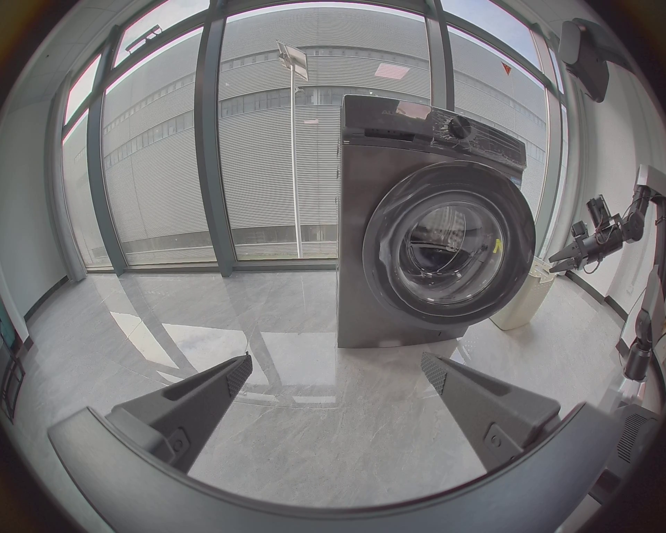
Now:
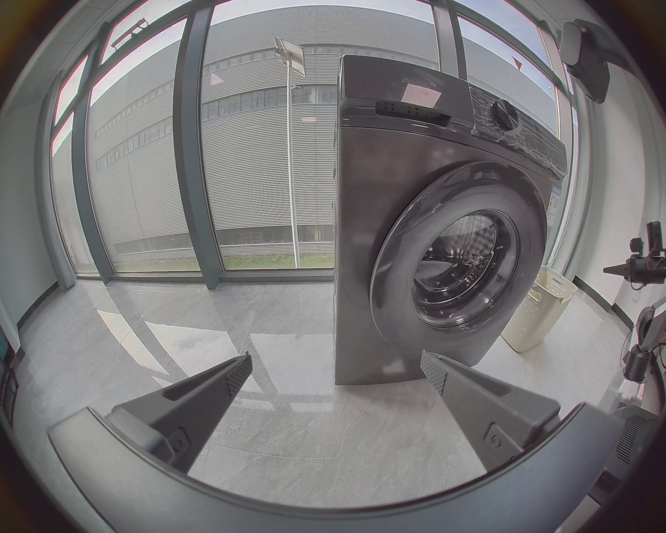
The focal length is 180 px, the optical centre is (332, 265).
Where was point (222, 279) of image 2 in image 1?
[236, 268]
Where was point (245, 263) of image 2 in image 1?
[256, 253]
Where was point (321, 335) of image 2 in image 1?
[326, 311]
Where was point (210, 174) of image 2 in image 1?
[226, 173]
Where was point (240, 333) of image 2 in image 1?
[251, 313]
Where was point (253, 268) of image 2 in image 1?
[263, 258]
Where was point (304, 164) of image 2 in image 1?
[307, 163]
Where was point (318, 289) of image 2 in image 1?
[323, 275]
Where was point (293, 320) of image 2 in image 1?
[301, 300]
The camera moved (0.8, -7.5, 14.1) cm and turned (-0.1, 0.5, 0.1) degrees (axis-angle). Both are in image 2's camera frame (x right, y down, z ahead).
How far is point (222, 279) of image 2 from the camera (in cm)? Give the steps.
In image 1: (236, 268)
Lens distortion: too large to triangulate
Depth ≈ 111.7 cm
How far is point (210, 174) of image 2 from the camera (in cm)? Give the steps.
In image 1: (226, 173)
Lens distortion: too large to triangulate
Depth ≈ 86.4 cm
